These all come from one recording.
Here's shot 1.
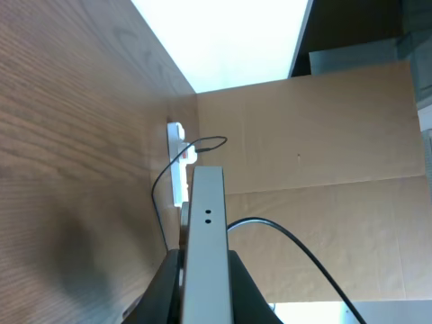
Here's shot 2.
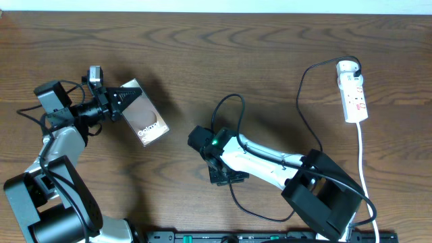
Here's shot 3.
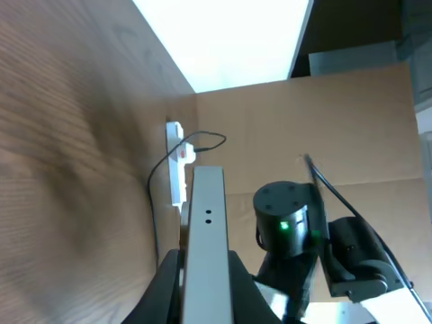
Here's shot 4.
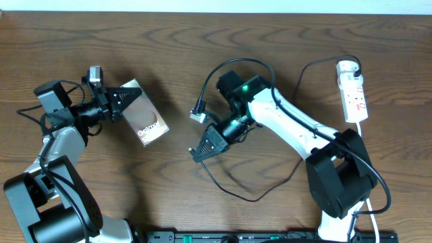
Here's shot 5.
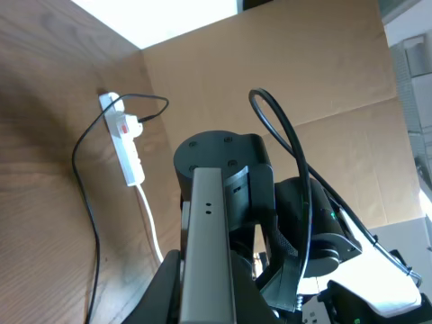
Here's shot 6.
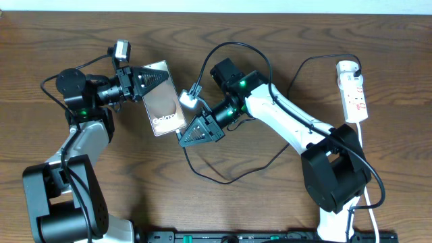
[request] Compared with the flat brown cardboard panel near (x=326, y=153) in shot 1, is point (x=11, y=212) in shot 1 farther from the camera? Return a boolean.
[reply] false
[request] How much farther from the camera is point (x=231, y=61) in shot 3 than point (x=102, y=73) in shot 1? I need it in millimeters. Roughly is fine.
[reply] 483
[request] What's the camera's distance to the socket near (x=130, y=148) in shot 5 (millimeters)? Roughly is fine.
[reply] 650
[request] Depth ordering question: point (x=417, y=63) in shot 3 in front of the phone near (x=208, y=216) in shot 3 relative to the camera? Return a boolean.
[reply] false
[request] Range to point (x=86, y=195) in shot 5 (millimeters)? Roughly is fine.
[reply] 481
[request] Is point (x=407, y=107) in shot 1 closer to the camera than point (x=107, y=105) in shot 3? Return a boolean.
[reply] false
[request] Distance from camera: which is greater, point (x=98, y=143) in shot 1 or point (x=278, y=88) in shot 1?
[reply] point (x=278, y=88) in shot 1
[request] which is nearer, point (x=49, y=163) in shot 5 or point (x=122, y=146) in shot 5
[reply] point (x=49, y=163) in shot 5
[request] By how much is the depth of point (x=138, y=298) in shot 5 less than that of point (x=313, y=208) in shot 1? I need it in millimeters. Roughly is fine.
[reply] 501
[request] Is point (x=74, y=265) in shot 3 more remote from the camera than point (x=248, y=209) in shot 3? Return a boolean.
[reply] false
